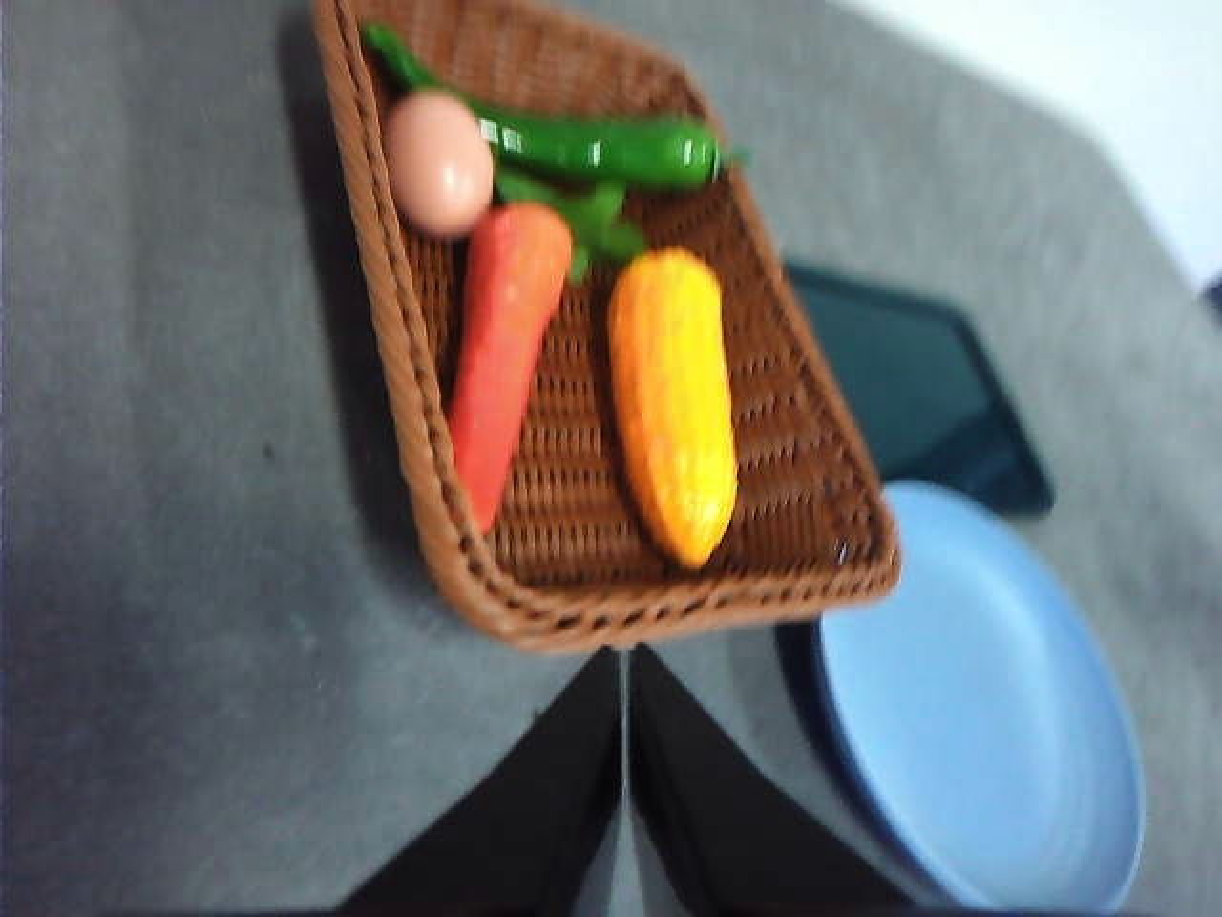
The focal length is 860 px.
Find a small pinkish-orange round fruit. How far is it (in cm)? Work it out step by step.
Position in the image: (442, 161)
Endpoints: (430, 92), (451, 239)
Size in pixels = √((451 − 430)² + (239 − 92)²) = 148 px
Actual size ≈ 5.7 cm
Depth = focal length × actual size / size in pixels = 860 × 5.7 / 148 = 33.1 cm
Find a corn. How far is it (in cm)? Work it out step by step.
Position in the image: (673, 402)
Endpoints: (616, 415), (732, 403)
Size in pixels = √((732 − 616)² + (415 − 403)²) = 117 px
Actual size ≈ 4.6 cm
Depth = focal length × actual size / size in pixels = 860 × 4.6 / 117 = 33.8 cm
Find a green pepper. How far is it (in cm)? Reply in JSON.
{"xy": [594, 146], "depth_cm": 39.3}
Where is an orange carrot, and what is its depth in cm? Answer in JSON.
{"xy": [501, 352], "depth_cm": 30.7}
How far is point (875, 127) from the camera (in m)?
0.696
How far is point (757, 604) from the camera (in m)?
0.286
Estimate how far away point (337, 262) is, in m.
0.341
